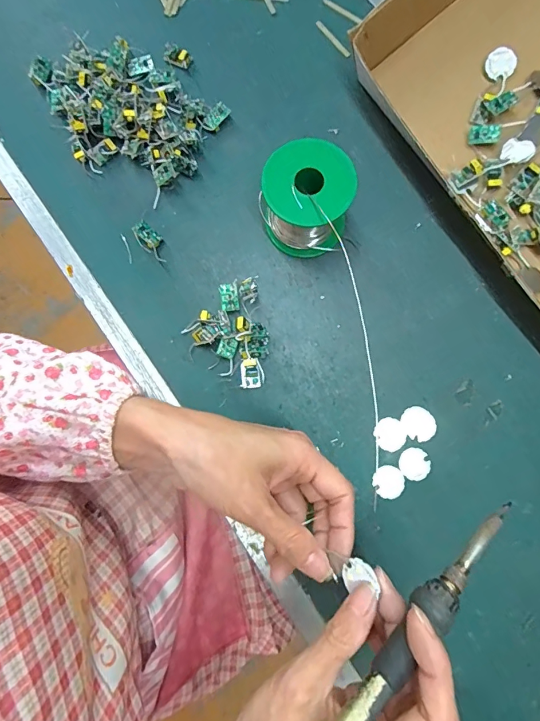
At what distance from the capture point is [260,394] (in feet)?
1.185

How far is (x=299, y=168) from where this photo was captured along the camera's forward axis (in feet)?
0.994

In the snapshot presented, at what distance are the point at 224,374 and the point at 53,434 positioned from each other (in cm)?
13.6

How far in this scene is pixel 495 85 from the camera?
348mm

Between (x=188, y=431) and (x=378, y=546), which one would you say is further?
(x=378, y=546)

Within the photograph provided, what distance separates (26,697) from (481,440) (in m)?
0.329

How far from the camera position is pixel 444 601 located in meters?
0.239

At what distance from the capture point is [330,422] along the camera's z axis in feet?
1.176

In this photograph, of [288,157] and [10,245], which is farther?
[10,245]

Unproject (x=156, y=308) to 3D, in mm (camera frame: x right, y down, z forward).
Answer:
(-98, -48, 368)

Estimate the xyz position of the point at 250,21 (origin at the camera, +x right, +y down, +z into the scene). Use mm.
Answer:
(-19, -338, 395)

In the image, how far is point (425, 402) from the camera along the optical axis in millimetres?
358

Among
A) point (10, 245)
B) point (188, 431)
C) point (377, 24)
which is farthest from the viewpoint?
point (10, 245)

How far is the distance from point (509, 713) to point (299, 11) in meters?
0.623

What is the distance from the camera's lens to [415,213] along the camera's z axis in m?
0.370

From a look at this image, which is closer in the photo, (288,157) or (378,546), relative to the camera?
(288,157)

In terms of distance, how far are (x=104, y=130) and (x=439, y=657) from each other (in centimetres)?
43.8

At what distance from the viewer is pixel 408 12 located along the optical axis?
1.107 feet

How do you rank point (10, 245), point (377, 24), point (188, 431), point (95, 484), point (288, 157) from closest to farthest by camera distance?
point (188, 431)
point (288, 157)
point (377, 24)
point (95, 484)
point (10, 245)

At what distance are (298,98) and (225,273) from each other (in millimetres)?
186

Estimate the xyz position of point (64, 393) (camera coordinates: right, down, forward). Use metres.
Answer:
(-0.127, 0.018, 0.269)

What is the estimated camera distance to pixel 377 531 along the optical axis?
0.349 m

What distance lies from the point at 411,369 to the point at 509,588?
0.181m
